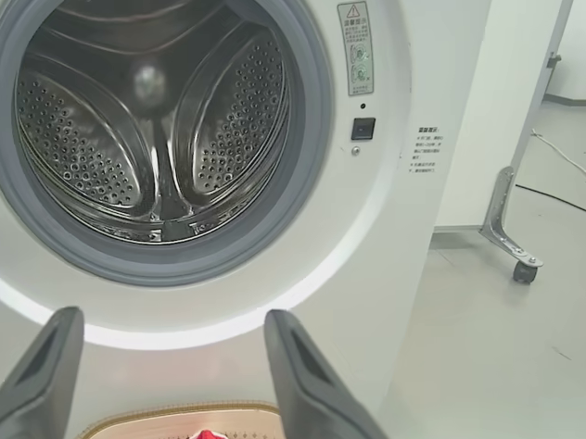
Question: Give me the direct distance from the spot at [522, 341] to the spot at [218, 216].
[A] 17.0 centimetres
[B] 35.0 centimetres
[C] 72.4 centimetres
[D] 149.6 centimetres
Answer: [C]

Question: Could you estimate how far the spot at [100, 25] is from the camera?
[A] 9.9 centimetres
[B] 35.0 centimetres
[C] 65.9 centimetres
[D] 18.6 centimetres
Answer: [C]

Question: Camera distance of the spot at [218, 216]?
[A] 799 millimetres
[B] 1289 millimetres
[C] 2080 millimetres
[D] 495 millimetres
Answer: [D]

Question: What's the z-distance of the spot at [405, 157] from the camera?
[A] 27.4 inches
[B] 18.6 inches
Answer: [B]

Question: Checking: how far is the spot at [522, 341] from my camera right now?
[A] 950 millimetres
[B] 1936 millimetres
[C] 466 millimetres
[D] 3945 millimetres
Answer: [A]

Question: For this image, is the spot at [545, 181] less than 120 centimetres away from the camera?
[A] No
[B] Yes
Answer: [A]

